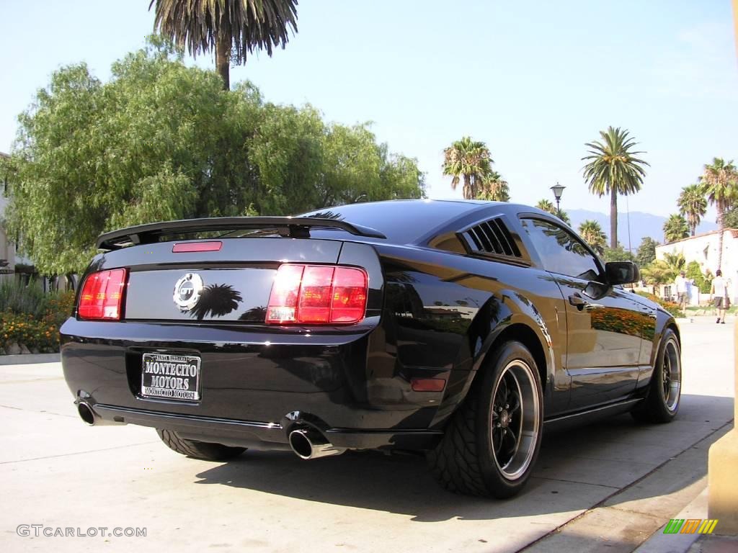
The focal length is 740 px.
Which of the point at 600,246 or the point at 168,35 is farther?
the point at 600,246

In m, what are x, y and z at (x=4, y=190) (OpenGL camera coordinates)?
(-13.00, 3.07, -26.53)

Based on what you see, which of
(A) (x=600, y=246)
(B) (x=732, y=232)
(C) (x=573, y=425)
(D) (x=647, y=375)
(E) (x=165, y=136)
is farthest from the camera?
(A) (x=600, y=246)

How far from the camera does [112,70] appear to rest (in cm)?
2625

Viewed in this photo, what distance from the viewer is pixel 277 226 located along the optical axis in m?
3.25

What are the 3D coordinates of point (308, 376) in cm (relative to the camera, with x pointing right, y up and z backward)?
(-24, -39, -291)

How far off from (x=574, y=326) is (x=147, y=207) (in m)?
20.8

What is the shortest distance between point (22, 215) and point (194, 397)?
25.1m

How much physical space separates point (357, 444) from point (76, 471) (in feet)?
6.90

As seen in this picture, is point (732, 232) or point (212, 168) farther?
point (732, 232)

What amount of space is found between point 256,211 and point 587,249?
73.8 ft

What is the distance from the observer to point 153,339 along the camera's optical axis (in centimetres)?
327

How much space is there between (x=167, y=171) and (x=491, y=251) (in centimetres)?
2140

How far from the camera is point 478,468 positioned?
333 cm

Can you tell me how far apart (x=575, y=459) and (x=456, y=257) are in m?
1.81

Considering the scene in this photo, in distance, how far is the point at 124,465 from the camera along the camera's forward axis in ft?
14.4

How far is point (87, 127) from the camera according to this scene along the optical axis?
24578 mm

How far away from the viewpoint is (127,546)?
2969 mm

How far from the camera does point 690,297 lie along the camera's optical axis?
58.3 metres

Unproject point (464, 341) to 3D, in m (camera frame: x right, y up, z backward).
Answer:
(0.42, -0.28, -3.24)

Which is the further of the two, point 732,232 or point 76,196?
point 732,232

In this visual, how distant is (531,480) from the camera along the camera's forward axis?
13.1 feet

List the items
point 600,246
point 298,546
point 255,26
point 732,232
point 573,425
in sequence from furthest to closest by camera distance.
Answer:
1. point 600,246
2. point 732,232
3. point 255,26
4. point 573,425
5. point 298,546
